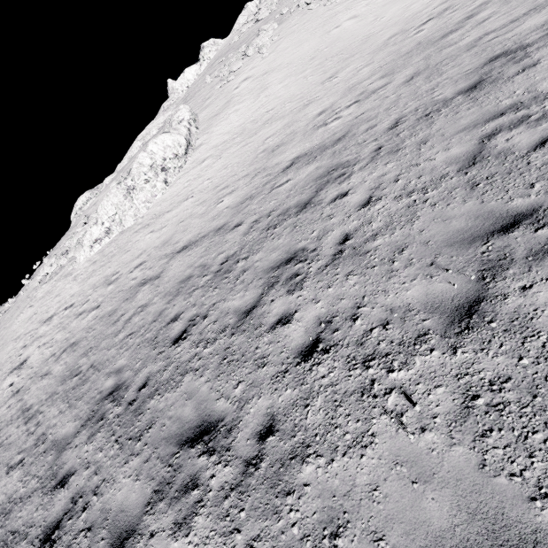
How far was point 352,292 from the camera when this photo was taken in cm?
500

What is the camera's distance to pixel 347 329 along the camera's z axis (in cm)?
449

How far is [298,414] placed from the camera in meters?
3.92

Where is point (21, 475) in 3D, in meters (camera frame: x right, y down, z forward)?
(-6.56, 5.24, 7.32)

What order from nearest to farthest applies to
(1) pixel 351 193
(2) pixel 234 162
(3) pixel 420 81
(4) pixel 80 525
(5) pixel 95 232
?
(4) pixel 80 525 < (1) pixel 351 193 < (3) pixel 420 81 < (2) pixel 234 162 < (5) pixel 95 232

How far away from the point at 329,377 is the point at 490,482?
195 centimetres

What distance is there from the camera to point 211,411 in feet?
16.0

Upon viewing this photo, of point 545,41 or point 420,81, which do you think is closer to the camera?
point 545,41

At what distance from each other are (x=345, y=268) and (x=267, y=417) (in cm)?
304

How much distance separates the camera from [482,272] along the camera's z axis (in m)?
3.91

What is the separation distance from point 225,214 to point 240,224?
2.09m

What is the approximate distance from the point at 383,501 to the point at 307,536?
0.87 meters

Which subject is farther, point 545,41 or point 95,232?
point 95,232

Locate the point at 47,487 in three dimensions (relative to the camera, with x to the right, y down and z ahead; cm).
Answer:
(-501, 471, 622)

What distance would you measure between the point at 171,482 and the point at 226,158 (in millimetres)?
16727

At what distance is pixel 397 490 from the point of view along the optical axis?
276 cm

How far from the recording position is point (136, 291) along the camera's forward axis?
11915 millimetres

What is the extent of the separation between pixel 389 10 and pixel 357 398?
2523cm

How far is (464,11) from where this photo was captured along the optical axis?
1345 cm

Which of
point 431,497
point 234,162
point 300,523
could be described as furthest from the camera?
point 234,162

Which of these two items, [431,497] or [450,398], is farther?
[450,398]

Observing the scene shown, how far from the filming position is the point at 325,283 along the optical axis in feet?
18.4

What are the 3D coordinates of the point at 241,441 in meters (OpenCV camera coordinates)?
(-0.48, 2.44, 4.13)
